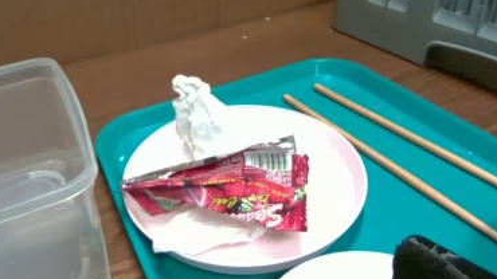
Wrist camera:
[request] How far are the fingers' ends from the white tissue at (196, 112)?
[reply] 8.9 in
